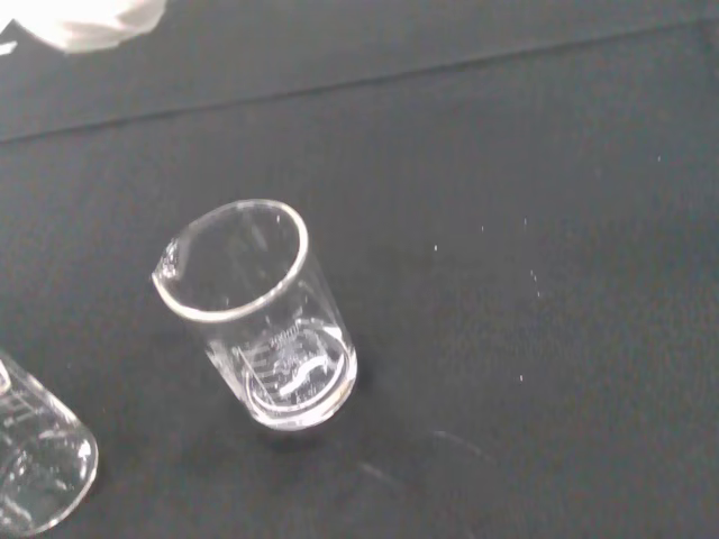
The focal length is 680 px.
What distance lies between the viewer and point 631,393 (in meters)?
0.314

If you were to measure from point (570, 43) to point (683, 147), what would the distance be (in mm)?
140

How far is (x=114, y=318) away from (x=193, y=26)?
36.1 centimetres

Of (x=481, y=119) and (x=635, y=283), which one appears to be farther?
(x=481, y=119)

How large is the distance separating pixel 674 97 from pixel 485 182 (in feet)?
0.436

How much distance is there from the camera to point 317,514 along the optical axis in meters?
0.312

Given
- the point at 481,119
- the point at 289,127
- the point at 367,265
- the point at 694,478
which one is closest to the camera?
the point at 694,478

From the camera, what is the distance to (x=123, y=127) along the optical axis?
0.577m

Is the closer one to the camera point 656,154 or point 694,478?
point 694,478

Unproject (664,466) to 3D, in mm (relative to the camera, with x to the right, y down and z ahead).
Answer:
(126, 82, 289)

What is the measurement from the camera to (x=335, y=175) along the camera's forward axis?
0.470m

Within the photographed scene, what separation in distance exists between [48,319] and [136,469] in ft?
0.473

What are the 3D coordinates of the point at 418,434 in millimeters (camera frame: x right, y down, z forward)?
(26, 78, 326)

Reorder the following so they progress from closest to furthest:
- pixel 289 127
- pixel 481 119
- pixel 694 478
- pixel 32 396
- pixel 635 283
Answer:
pixel 694 478
pixel 32 396
pixel 635 283
pixel 481 119
pixel 289 127

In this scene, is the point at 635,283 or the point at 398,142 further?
the point at 398,142

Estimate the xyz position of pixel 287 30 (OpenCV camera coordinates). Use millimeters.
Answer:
(-68, -216, 622)

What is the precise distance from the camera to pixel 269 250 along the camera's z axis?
319 mm

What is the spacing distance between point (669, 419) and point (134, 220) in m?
0.364

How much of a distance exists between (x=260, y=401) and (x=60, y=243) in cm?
25.4

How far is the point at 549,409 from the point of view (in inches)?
12.53

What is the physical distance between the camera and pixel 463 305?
0.369 meters

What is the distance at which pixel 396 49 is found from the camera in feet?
1.825

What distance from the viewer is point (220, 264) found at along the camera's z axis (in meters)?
0.321
